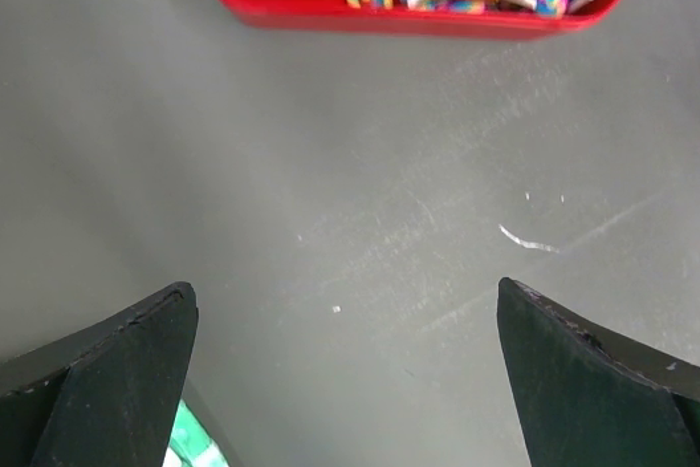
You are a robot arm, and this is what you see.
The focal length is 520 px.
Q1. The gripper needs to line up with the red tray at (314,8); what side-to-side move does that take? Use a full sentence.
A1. The lateral offset of the red tray at (314,8) from the gripper fingertips is 1.3cm to the left.

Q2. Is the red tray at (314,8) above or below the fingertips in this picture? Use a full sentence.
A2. In the picture, the red tray at (314,8) is above the fingertips.

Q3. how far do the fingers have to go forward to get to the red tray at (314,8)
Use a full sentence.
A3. Moving straight along its axis, the tool tip reaches the level of the red tray at (314,8) after 13.3cm.

